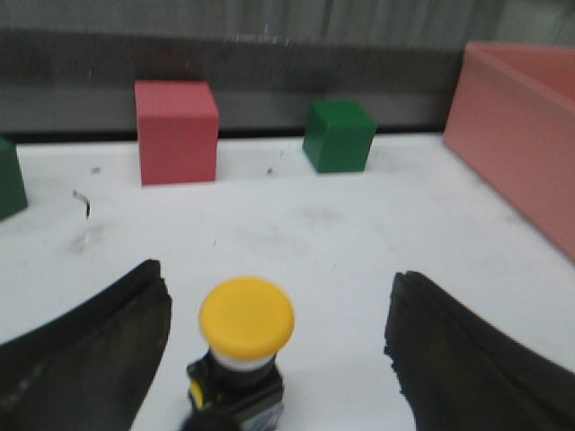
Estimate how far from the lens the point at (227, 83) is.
40.3cm, roughly.
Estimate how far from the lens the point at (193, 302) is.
26.8cm, roughly.
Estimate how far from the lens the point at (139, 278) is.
9.8cm, roughly.
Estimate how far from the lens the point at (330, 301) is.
28.4cm, roughly.
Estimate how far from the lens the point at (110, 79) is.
37.1cm, roughly.
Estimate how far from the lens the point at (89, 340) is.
7.5cm, roughly.
